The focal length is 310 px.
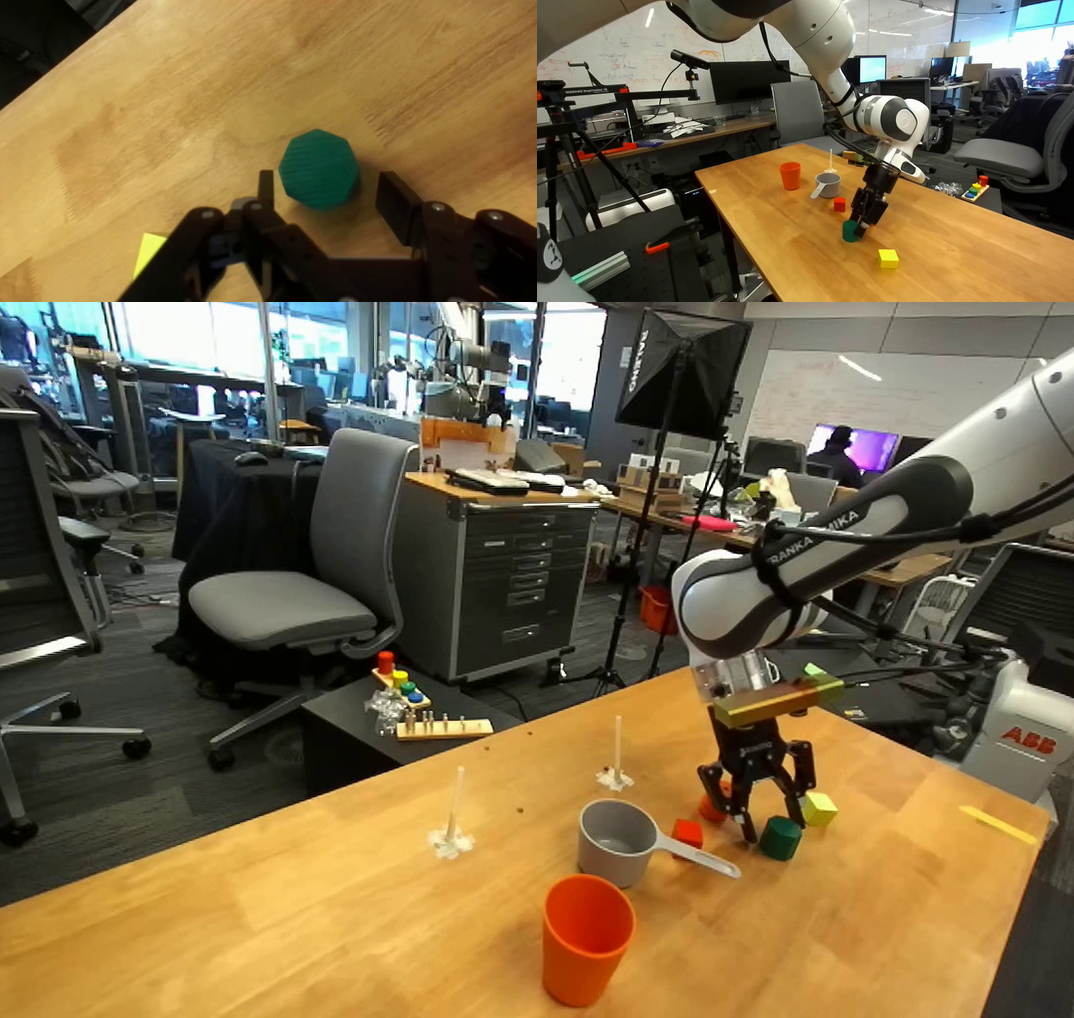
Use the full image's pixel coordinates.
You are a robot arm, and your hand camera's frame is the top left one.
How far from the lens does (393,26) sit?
192 mm

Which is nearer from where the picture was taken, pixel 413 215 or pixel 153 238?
pixel 413 215

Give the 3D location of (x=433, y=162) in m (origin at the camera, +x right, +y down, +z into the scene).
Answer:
(0.089, 0.005, 0.168)

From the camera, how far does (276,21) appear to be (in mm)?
219

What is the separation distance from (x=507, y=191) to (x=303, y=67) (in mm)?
133

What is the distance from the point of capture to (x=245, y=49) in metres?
0.222

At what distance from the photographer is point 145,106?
238mm

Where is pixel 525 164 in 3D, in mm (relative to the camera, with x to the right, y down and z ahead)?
(128, 6, 155)

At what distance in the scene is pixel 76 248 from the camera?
0.229 metres

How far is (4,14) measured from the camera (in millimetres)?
588

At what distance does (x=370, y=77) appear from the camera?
0.189 meters

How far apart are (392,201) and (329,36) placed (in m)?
0.117

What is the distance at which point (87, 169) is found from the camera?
0.796 feet

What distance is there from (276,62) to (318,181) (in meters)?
0.103

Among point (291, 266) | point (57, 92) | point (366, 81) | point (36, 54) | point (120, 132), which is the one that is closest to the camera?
point (291, 266)

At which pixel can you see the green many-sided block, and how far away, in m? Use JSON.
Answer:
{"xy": [319, 169], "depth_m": 0.143}

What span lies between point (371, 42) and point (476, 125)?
0.077 meters

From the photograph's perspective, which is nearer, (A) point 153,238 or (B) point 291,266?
(B) point 291,266
